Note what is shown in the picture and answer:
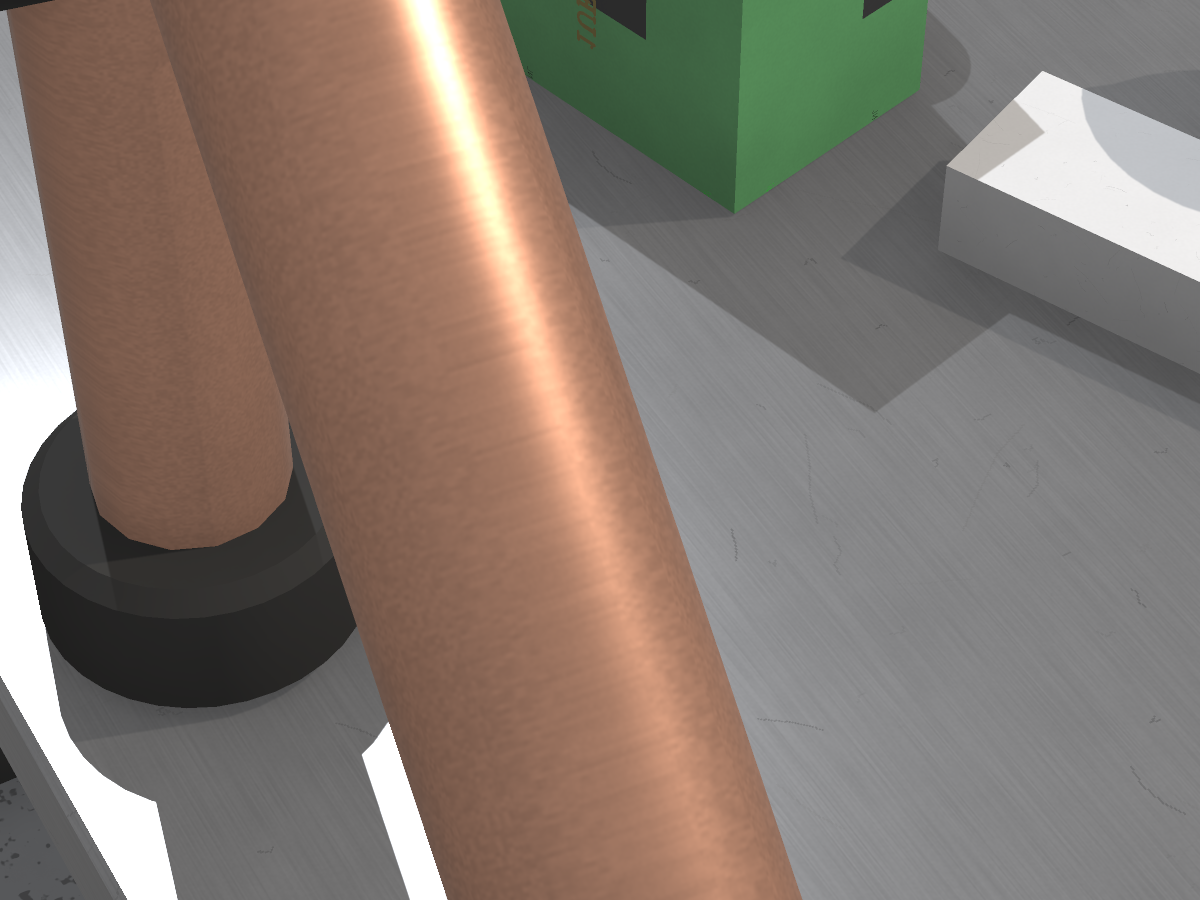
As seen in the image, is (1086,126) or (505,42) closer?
(505,42)

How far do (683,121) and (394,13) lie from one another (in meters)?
0.366

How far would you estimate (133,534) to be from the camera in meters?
0.598

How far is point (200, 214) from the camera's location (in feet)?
1.772

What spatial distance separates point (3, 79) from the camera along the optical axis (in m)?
0.752

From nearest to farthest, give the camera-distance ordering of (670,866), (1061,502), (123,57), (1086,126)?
(670,866)
(123,57)
(1061,502)
(1086,126)

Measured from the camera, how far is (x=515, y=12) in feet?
2.429

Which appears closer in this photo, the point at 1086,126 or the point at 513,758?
the point at 513,758

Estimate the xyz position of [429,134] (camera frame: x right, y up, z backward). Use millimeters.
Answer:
(-19, 36, -349)

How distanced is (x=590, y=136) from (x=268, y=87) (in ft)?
1.280

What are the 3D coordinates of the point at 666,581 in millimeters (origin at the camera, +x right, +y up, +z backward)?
(8, -15, -353)

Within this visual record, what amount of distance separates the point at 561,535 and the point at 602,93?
15.57 inches

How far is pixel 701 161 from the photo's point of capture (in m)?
0.715

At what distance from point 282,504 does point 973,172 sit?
18.3cm

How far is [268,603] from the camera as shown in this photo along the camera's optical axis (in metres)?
0.595

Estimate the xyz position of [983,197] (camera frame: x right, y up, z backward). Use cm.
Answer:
(8.6, 5.6, -68.9)

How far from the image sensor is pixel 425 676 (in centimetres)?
35.0

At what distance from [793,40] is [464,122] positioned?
0.353 meters

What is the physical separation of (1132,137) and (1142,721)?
151mm

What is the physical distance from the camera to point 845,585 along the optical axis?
0.638 m

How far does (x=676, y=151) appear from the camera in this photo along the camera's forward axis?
72.0 cm

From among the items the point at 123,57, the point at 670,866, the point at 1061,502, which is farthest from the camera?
the point at 1061,502
